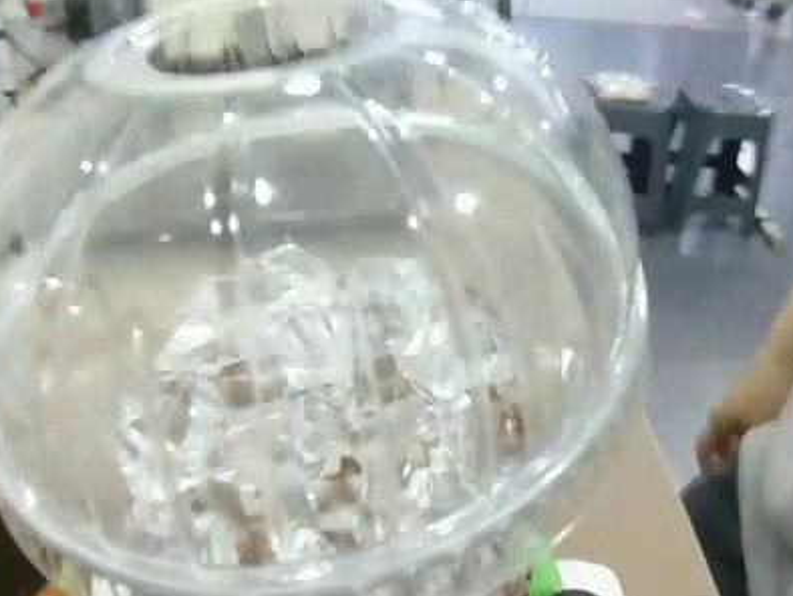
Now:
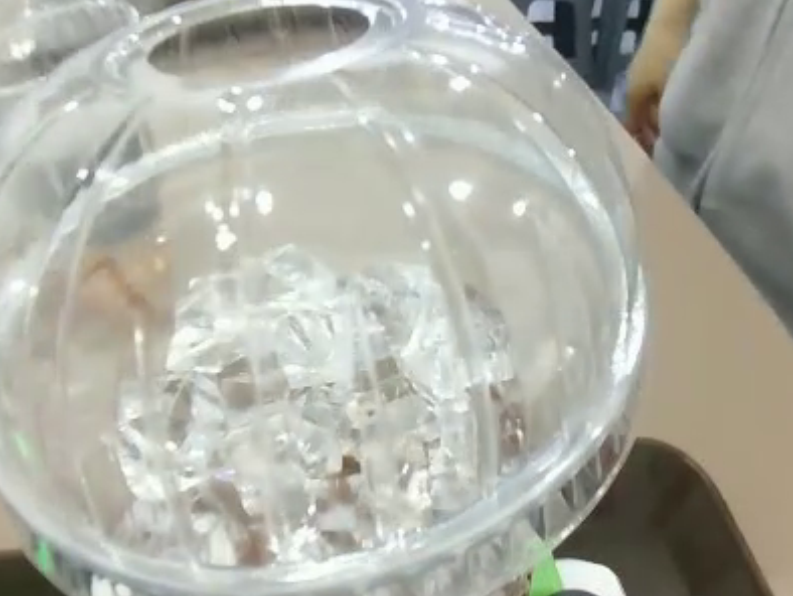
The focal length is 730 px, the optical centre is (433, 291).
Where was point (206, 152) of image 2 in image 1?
moved
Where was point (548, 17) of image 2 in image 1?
[625, 149]
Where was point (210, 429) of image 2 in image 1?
moved
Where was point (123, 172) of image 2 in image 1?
moved
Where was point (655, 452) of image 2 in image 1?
out of view
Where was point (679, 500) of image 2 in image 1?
out of view
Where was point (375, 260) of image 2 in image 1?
moved
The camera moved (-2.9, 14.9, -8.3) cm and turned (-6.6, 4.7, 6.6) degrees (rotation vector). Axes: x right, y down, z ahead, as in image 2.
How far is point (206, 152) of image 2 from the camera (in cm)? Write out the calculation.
Match in image 1: it moved, so can't triangulate
Depth by eye ≈ 8.4 cm
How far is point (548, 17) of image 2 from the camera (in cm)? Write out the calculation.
Match in image 1: (625, 149)
Lens distortion: too large to triangulate
Depth by eye ≈ 235.3 cm
